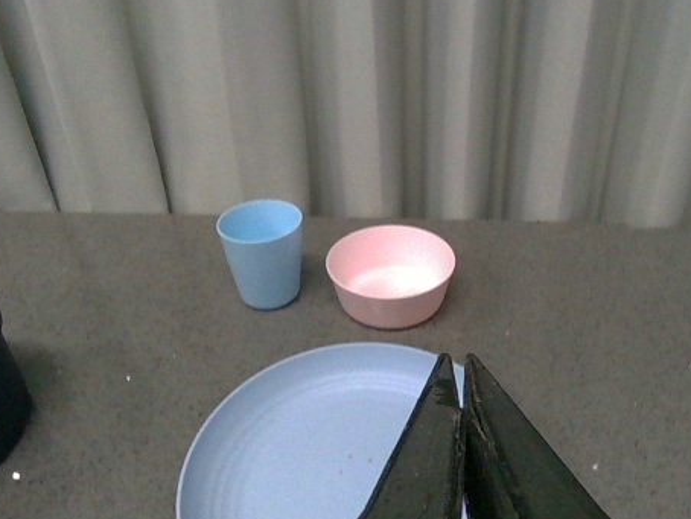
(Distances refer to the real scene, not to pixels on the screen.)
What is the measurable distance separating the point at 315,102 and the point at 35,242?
1.181ft

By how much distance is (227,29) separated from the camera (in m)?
0.608

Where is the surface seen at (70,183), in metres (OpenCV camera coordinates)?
(-0.334, -0.094, 0.761)

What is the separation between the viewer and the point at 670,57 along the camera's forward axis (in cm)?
59.1

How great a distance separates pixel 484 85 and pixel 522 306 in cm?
24.4

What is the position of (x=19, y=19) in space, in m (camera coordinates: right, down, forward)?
(-0.346, -0.256, 0.656)

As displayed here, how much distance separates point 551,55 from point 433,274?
26.2cm

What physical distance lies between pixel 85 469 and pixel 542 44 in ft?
1.844

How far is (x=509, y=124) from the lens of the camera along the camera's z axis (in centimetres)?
67.8

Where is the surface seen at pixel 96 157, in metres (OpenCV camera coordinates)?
(-0.286, -0.118, 0.717)

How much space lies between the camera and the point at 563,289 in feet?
1.917

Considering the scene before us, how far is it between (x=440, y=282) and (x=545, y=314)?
110mm

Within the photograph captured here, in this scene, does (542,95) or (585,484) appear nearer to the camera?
(585,484)

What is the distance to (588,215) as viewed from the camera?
28.29 inches

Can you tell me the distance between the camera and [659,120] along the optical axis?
0.627 m

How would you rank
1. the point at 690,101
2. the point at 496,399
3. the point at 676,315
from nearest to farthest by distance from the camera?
the point at 496,399 < the point at 676,315 < the point at 690,101

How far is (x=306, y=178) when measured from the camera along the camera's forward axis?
72.7 cm

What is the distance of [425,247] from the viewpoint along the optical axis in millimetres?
604

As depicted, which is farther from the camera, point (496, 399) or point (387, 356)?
point (387, 356)

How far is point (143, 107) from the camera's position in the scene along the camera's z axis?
2.297 feet

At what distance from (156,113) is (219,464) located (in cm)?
43.5

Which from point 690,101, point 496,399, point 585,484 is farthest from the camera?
point 690,101

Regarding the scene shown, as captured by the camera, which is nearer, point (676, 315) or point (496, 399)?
point (496, 399)
